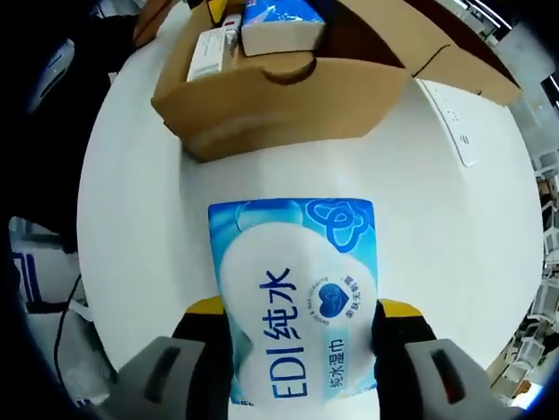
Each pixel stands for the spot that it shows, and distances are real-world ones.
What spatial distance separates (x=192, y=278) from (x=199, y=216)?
5.6 centimetres

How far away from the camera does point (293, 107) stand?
10.8cm

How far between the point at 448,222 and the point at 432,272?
0.196 ft

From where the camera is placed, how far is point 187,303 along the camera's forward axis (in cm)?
14.5

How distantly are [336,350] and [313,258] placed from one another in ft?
0.171

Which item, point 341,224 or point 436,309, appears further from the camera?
point 436,309

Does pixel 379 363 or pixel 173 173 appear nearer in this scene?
pixel 379 363

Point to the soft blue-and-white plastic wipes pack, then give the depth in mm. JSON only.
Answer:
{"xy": [295, 301], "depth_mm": 81}

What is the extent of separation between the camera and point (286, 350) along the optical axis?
76mm

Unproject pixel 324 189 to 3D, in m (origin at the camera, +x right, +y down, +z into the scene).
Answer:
(0.038, -0.017, 0.157)

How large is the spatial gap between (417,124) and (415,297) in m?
0.198

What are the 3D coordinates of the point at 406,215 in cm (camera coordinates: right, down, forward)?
(11.9, 0.5, 15.1)

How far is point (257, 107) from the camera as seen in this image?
103mm

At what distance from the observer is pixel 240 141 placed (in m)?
0.140

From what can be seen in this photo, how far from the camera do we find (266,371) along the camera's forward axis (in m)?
0.073

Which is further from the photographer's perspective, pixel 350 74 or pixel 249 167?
pixel 249 167

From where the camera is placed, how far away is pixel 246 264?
84 mm

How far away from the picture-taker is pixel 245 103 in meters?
0.097
